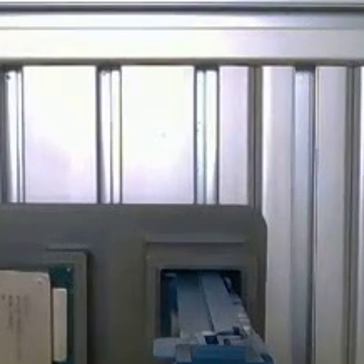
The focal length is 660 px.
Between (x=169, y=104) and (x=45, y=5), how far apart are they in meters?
0.063

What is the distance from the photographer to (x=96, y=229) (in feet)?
0.852

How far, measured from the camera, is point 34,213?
259 mm

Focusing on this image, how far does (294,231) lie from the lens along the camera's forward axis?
0.270 m

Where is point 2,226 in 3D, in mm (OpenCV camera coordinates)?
(-71, 18, 258)

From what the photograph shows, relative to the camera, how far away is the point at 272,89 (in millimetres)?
269

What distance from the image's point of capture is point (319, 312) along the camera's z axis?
0.270 m

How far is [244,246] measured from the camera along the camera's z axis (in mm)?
252

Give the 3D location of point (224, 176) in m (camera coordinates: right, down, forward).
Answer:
(0.017, -0.002, 0.268)

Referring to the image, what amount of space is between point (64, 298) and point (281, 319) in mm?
89

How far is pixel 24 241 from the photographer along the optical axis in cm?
25.8

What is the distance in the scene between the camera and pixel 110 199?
26.6cm

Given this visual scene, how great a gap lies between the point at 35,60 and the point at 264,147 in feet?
0.324

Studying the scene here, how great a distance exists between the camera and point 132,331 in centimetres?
26.1

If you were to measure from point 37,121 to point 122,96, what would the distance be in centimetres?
3.6

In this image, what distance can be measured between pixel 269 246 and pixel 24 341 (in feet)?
0.342

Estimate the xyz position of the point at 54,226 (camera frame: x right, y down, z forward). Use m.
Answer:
(-0.051, 0.018, 0.259)

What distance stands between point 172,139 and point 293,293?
80 millimetres
